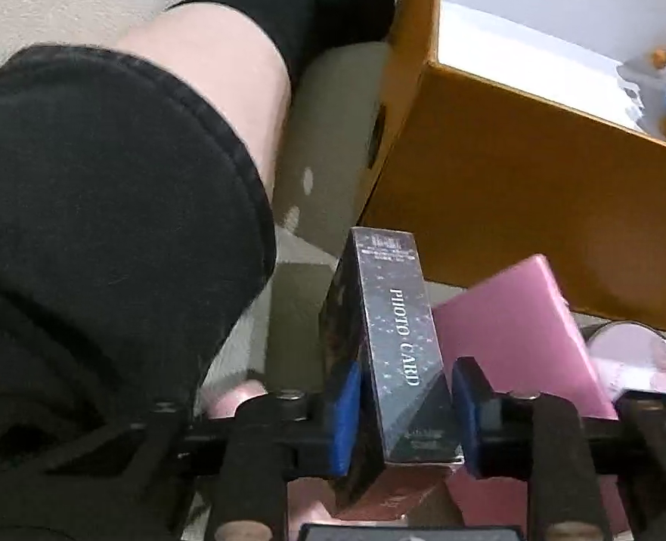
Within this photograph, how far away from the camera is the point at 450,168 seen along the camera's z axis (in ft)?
0.583

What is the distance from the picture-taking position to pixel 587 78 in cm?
33.2

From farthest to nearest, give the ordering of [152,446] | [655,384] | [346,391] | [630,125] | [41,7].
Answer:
[630,125], [655,384], [41,7], [346,391], [152,446]

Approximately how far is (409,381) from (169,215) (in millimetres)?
79

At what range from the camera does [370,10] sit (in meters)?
0.329

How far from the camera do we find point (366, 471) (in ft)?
0.435

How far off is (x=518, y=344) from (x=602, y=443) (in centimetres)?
6.8

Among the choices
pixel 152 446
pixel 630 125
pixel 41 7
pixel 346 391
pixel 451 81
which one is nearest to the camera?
pixel 152 446

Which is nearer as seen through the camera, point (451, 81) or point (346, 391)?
point (346, 391)

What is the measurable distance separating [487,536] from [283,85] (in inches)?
8.93

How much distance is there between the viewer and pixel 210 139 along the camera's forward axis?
6.94 inches

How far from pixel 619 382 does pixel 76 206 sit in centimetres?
22.2

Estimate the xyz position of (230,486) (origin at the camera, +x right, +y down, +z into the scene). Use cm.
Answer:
(-1.5, 3.1, 7.6)

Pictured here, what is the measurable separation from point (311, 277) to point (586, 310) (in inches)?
5.09

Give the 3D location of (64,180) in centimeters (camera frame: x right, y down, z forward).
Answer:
(-6.8, -2.1, 12.8)

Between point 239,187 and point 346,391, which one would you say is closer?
point 346,391

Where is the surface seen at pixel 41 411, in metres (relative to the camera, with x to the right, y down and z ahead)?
(-0.056, 0.027, 0.094)

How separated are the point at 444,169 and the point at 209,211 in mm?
76

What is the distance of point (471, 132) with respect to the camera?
0.529 ft

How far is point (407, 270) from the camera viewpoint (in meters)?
0.158

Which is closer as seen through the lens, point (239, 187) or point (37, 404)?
point (37, 404)

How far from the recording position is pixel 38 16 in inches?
7.17

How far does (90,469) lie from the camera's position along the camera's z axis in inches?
3.19
